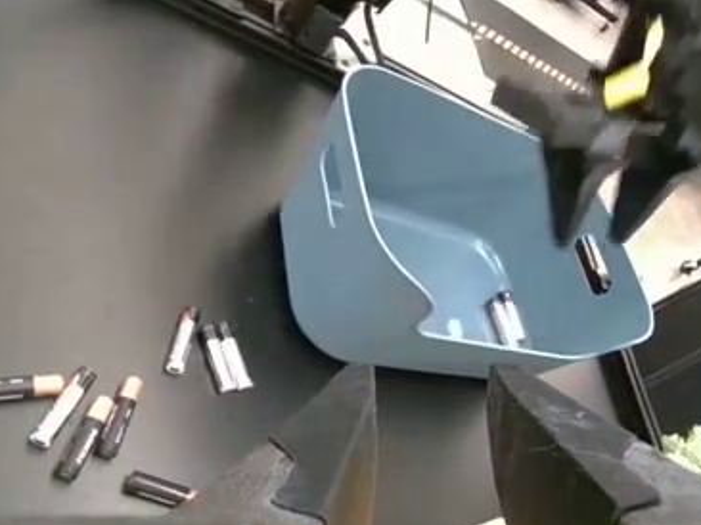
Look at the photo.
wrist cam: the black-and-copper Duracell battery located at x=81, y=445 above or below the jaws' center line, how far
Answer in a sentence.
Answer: The up/down offset of the black-and-copper Duracell battery located at x=81, y=445 from the tool axis, in the gripper's frame, is 12.1 centimetres down.
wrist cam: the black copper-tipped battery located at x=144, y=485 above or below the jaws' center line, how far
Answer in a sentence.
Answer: The up/down offset of the black copper-tipped battery located at x=144, y=485 from the tool axis, in the gripper's frame, is 14.6 centimetres down.
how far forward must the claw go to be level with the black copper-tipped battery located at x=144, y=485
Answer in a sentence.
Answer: Along the gripper's pointing direction, the black copper-tipped battery located at x=144, y=485 lies ahead of the fingertips by 15.8 centimetres.
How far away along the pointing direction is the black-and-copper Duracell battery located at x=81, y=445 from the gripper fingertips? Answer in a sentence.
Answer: Looking down the gripper's axis, the fingertips are behind the black-and-copper Duracell battery located at x=81, y=445 by 15.7 centimetres.
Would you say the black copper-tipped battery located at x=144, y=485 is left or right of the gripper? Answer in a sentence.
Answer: In the photo, the black copper-tipped battery located at x=144, y=485 is found to the left of the gripper.
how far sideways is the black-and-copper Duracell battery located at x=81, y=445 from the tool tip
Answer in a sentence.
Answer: With respect to the gripper tips, the lateral displacement of the black-and-copper Duracell battery located at x=81, y=445 is 14.9 centimetres left.
